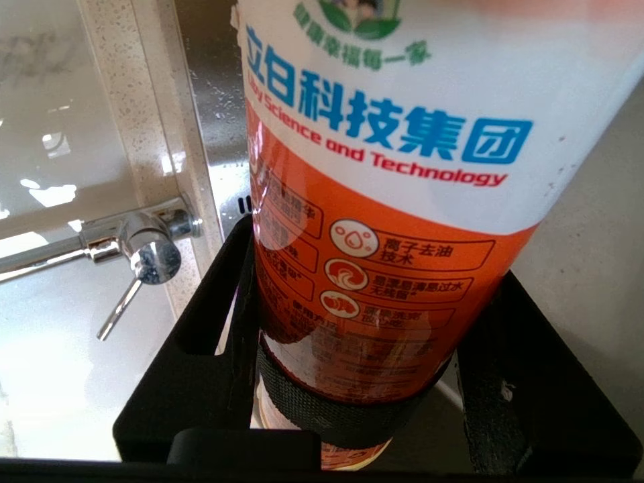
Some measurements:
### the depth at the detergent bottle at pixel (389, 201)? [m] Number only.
0.052

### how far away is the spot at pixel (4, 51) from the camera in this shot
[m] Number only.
0.379

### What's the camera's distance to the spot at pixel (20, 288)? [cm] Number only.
45.3

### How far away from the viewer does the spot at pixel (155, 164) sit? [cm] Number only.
47.8

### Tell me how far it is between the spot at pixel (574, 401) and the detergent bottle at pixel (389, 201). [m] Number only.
0.042

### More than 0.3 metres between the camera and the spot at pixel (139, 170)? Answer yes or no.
Yes.

